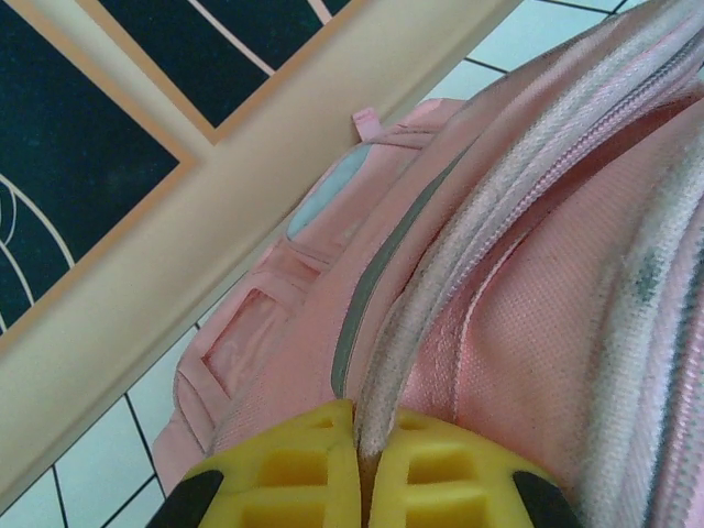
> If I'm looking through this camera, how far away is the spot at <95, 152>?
341 millimeters.
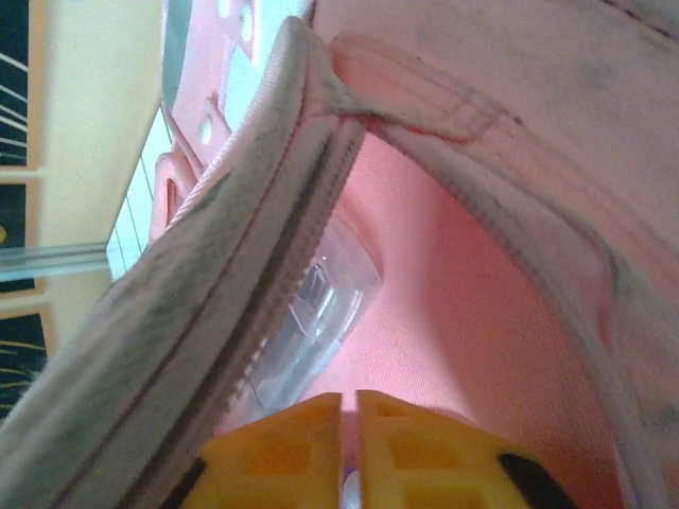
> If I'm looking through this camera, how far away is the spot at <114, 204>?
681 millimeters.
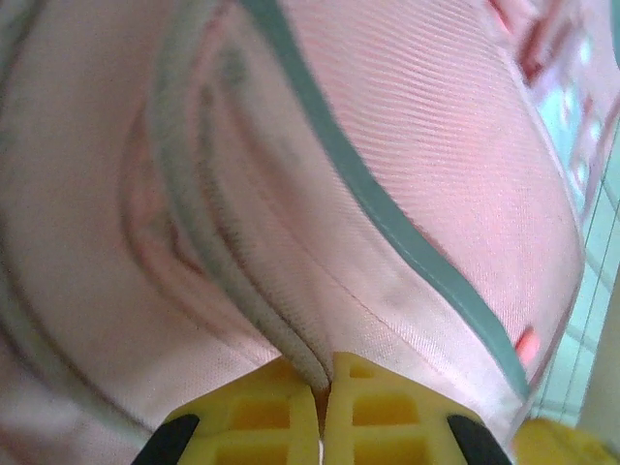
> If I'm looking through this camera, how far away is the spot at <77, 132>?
102 millimeters.
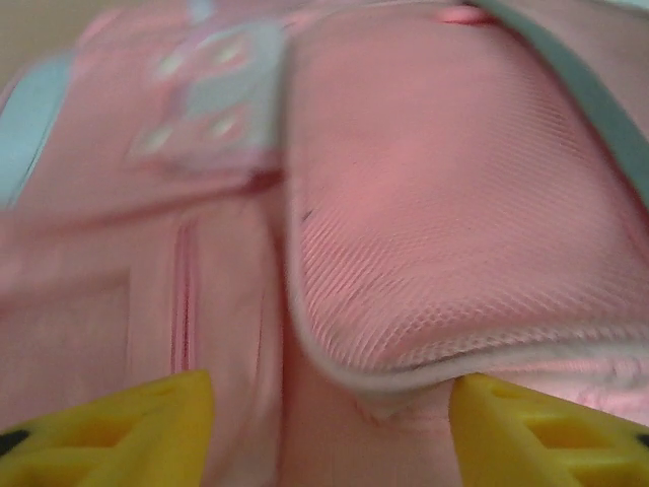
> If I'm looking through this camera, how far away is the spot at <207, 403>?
91 millimeters.
